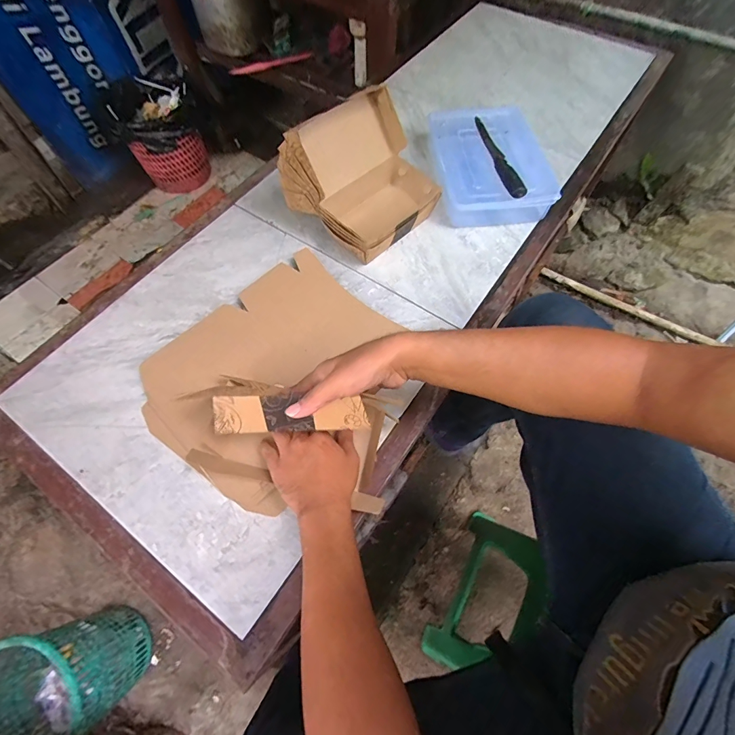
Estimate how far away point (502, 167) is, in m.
0.699
